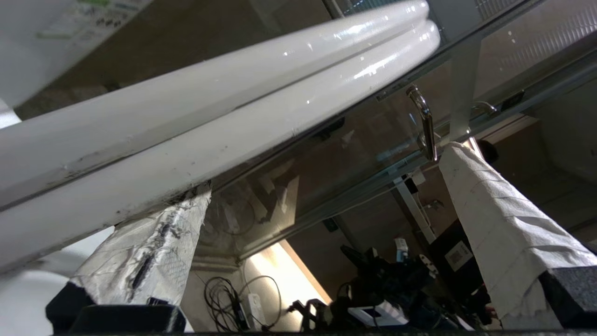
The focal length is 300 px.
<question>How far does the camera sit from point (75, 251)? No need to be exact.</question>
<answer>Maybe 44 cm.</answer>
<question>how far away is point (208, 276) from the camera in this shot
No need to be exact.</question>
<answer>It's 116 cm away.</answer>
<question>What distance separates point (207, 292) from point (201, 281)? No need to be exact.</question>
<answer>Roughly 5 cm in a straight line.</answer>
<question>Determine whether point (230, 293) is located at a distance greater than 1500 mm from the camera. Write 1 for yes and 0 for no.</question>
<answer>0</answer>
